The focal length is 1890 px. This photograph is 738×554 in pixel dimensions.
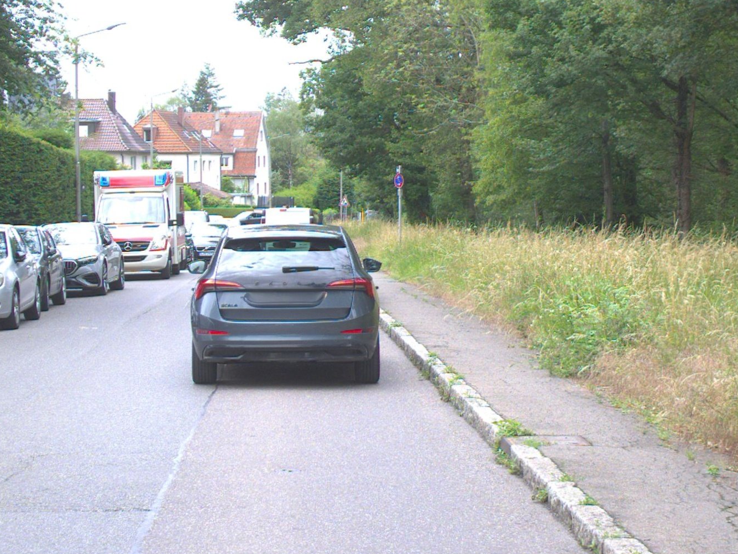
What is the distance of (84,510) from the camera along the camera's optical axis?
10010 millimetres

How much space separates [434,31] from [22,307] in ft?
145

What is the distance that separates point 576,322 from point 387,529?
876cm

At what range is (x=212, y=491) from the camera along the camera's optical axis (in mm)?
10656

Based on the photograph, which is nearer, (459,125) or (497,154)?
(497,154)

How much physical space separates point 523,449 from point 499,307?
1512 cm

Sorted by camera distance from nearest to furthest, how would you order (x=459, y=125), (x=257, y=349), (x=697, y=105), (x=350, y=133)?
1. (x=257, y=349)
2. (x=697, y=105)
3. (x=459, y=125)
4. (x=350, y=133)

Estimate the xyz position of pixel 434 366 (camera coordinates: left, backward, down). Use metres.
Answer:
(-0.66, -19.31, 0.90)

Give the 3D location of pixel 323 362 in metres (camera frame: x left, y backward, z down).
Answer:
(0.39, -16.20, 0.73)

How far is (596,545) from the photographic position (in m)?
8.71

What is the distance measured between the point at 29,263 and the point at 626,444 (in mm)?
15691

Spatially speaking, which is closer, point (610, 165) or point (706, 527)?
point (706, 527)

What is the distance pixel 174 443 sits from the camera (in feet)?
42.1

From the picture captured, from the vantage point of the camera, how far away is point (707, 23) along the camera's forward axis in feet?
74.6

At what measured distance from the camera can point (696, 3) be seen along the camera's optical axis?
22138 mm

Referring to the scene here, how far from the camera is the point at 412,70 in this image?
57436 millimetres

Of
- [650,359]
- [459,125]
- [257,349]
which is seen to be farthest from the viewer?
[459,125]

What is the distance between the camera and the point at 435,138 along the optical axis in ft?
222

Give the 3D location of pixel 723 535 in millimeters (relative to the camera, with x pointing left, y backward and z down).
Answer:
(-1592, -8581, 1151)

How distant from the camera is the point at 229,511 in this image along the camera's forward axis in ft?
31.7

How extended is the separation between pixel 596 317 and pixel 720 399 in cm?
607

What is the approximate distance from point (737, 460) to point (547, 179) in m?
38.8

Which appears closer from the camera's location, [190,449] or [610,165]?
[190,449]
